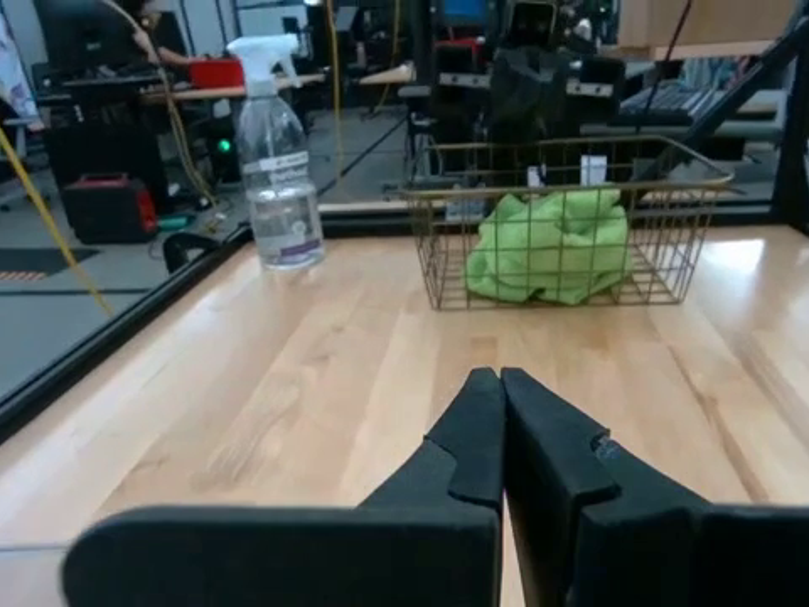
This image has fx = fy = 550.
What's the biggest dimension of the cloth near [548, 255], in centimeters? I make the cloth near [548, 255] about 15.5 centimeters.
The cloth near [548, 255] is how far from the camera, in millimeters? The depth is 506 millimeters.
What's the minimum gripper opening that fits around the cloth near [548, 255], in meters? Just about 0.101 meters.
